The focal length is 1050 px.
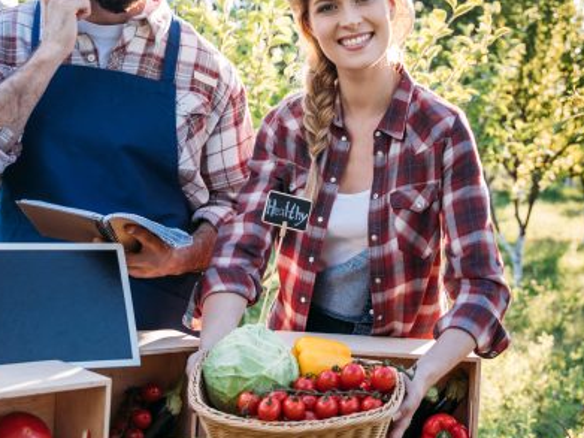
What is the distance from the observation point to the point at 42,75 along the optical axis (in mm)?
2652

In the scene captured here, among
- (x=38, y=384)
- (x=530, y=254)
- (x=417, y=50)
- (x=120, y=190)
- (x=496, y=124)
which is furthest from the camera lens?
(x=530, y=254)

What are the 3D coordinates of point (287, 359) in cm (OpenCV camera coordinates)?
(-1, 30, 227)

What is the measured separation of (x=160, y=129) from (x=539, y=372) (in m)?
5.75

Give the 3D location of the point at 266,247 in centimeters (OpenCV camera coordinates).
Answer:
(-7, 8, 283)

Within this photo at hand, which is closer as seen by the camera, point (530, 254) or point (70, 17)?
point (70, 17)

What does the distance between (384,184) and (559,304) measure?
27.4 feet

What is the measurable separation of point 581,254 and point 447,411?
41.3 feet

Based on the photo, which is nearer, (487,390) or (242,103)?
(242,103)

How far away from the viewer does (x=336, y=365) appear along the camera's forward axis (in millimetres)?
2334

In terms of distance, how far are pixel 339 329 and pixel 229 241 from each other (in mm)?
413

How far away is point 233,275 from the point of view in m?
2.76

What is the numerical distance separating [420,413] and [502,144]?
8692mm

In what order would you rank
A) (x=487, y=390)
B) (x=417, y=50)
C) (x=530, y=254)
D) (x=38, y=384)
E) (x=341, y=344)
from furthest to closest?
1. (x=530, y=254)
2. (x=487, y=390)
3. (x=417, y=50)
4. (x=341, y=344)
5. (x=38, y=384)

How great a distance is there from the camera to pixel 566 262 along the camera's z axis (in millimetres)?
13812

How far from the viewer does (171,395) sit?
2585 mm

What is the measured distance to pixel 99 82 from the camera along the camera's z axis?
287 cm

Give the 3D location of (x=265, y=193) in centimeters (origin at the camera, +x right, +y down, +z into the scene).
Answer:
(-7, -7, 286)

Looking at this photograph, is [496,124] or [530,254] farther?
[530,254]

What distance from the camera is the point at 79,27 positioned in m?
2.87

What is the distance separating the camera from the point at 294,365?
2.29 m

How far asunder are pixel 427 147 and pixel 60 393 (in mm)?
1160

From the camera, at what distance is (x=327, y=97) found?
2.89m
